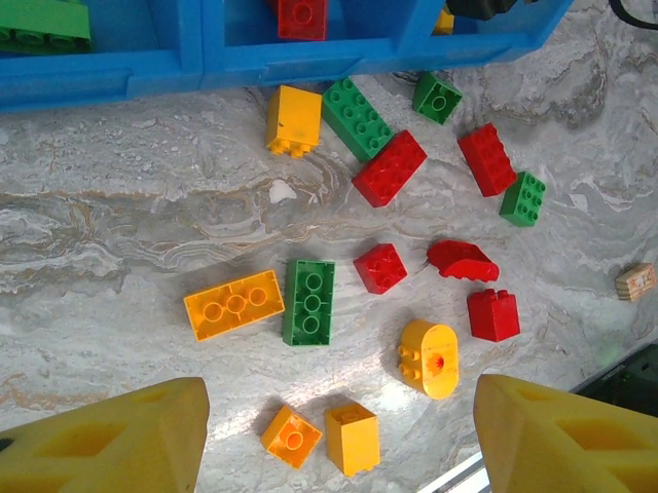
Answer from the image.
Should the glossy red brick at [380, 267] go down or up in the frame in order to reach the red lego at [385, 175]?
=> Up.
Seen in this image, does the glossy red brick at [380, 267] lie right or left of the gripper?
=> Right.
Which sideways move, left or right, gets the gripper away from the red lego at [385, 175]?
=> Left.
